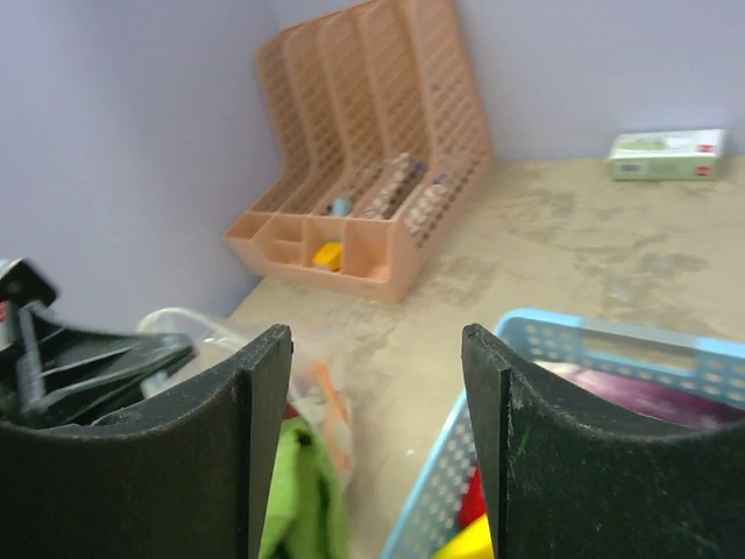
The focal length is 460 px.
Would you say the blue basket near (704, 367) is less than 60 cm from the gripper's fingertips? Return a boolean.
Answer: True
